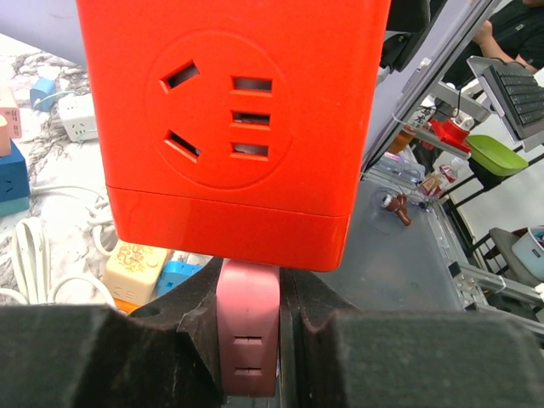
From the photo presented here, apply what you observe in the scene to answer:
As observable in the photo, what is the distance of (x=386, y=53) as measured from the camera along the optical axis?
0.484 metres

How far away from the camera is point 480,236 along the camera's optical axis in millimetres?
2554

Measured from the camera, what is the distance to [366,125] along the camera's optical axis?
0.220 ft

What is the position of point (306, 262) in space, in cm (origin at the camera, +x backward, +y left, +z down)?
(-8.0, -0.8, 1.3)

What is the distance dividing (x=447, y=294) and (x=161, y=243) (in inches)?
30.45

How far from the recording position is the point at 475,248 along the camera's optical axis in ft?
7.519

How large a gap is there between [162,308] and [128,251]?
0.338 metres

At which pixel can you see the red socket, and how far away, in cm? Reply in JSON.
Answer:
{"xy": [234, 127], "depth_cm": 6.7}

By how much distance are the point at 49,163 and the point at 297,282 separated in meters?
0.575

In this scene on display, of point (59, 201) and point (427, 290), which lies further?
point (427, 290)

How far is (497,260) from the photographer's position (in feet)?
7.102

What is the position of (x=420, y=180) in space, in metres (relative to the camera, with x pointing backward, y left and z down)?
(-1.043, -0.459, -0.086)

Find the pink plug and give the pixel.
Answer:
[247,357]

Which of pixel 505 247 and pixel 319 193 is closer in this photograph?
pixel 319 193

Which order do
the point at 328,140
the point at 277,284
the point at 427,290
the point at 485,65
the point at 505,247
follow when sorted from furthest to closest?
1. the point at 505,247
2. the point at 427,290
3. the point at 485,65
4. the point at 277,284
5. the point at 328,140

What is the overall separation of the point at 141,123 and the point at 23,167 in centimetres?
44.2

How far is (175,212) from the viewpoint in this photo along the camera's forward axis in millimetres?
79

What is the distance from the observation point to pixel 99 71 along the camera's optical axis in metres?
0.067

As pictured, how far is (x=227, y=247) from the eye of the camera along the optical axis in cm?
8.1
